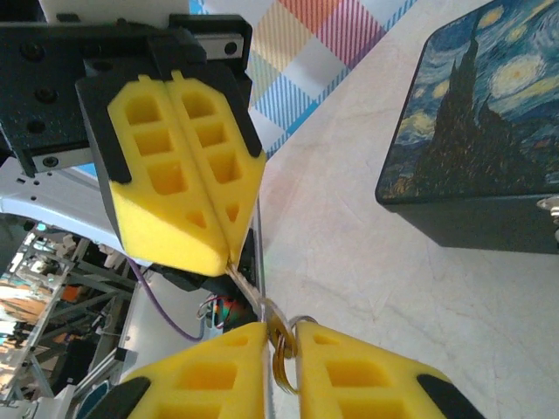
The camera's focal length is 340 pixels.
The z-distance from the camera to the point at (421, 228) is 0.273m.
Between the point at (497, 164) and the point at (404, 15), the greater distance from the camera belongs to the point at (404, 15).
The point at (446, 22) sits 0.446m from the camera.
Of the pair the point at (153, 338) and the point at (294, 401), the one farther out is the point at (153, 338).
